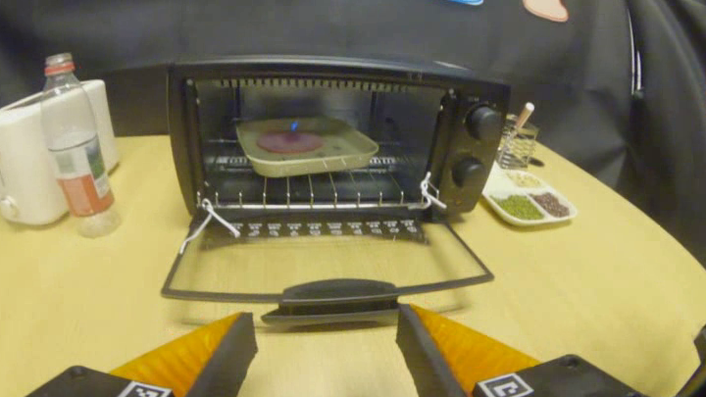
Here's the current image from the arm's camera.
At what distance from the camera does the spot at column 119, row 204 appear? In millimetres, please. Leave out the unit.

356

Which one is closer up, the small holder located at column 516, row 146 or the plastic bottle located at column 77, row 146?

plastic bottle

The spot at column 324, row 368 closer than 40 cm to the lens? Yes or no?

yes

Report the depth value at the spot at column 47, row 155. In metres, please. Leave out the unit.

0.245

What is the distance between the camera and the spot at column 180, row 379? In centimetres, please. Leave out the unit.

7.8

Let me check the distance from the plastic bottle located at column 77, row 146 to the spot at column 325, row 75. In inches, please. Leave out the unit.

10.7

